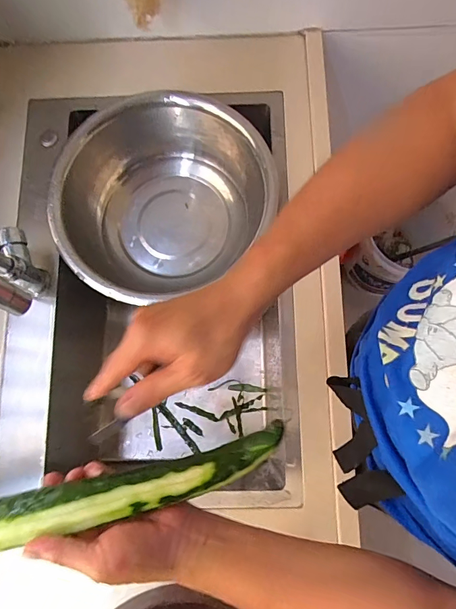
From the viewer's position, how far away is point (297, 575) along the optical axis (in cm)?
31.2

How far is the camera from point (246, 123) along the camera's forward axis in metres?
0.661

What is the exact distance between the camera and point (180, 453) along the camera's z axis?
74.2 centimetres

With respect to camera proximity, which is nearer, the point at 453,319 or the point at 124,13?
the point at 453,319

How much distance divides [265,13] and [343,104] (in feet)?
0.912

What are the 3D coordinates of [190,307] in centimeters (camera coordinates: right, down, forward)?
(-2.9, 0.3, 29.9)

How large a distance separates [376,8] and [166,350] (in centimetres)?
81.8

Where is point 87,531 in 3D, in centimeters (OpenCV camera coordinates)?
(-11.8, 19.1, 31.8)

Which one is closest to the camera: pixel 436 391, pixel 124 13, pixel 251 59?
pixel 436 391

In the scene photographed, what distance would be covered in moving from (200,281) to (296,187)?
1.249 feet

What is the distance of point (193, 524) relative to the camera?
0.337m

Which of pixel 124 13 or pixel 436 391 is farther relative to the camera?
pixel 124 13

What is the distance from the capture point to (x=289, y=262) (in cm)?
31.0

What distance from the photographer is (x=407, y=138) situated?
315 millimetres

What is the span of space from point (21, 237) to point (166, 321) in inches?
15.69

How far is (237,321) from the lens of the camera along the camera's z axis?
11.78 inches

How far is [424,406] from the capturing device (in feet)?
1.009

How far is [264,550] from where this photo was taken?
0.329 m

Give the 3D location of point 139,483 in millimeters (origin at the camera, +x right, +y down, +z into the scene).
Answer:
(-77, 155, 330)

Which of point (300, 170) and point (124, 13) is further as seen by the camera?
point (300, 170)

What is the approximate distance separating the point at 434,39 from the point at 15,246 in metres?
0.809

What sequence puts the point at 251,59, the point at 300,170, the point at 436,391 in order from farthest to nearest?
the point at 300,170 > the point at 251,59 > the point at 436,391

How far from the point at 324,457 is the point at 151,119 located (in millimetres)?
630
